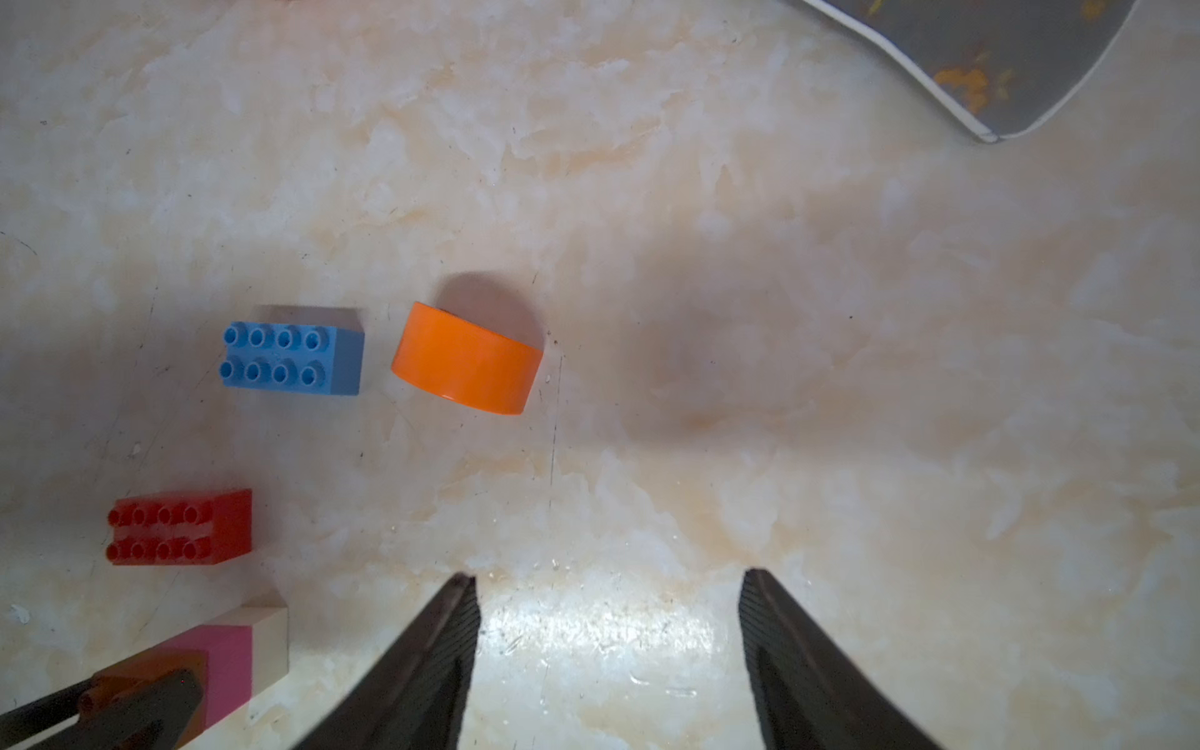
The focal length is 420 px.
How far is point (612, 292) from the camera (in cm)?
20.7
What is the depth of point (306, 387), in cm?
20.7
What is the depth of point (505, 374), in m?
0.19
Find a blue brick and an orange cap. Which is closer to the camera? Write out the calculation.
Blue brick: pixel (277, 357), depth ≈ 21.3 cm
Orange cap: pixel (477, 368), depth ≈ 18.2 cm
Depths: 18.2 < 21.3
Answer: orange cap
